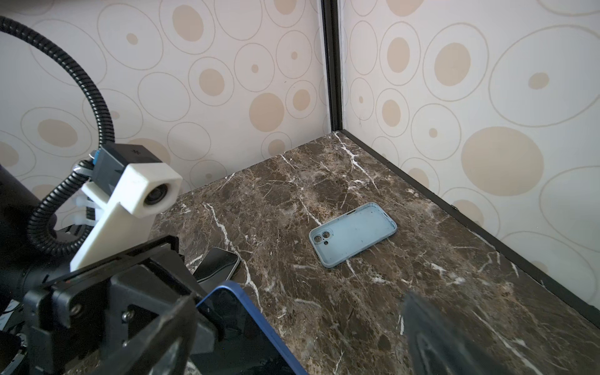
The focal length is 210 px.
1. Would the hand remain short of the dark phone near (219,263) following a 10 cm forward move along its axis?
Yes
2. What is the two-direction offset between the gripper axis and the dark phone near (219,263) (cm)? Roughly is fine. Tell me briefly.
Go 14 cm left and 20 cm down.
